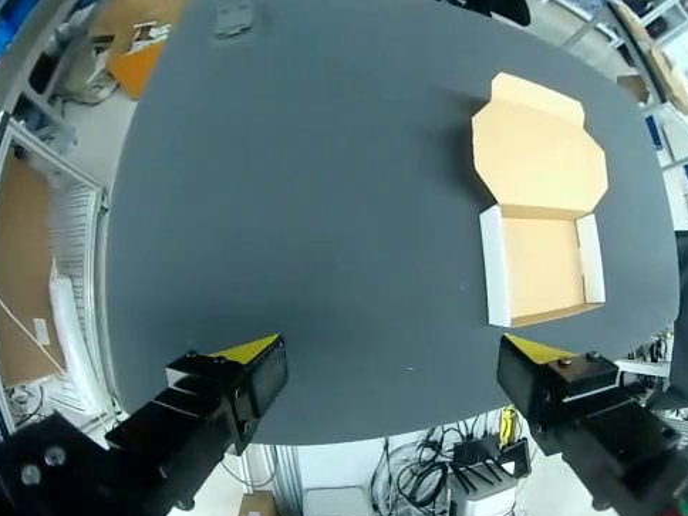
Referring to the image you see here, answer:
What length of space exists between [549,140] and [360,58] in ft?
0.963

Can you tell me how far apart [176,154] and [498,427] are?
53.76 inches

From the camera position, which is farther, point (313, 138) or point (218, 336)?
point (313, 138)

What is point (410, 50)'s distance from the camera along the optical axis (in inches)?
14.65

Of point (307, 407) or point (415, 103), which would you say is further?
point (415, 103)

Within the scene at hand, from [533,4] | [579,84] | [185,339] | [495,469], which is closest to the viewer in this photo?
[185,339]

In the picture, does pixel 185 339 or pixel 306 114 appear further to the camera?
pixel 306 114

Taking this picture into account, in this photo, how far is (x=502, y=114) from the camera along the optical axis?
305mm

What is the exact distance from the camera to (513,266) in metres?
0.346

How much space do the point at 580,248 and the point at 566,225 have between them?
0.046 meters

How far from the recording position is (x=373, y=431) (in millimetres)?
305

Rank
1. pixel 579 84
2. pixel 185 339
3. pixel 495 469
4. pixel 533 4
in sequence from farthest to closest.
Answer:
pixel 533 4, pixel 495 469, pixel 579 84, pixel 185 339

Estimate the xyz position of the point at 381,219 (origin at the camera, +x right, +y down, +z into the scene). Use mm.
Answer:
(42, -43, 335)

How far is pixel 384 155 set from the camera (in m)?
0.345

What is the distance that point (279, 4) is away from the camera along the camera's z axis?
0.359 metres

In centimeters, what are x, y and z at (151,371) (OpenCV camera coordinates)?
(-23.5, 13.7, 28.5)

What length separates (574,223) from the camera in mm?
367

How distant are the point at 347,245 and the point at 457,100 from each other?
0.885ft

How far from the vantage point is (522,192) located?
0.313 metres

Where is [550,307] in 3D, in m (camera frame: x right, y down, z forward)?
(0.288, 0.077, 0.346)

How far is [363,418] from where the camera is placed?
0.306m

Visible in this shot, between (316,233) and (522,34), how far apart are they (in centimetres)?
61.0

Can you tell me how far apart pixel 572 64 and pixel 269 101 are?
67.6 centimetres
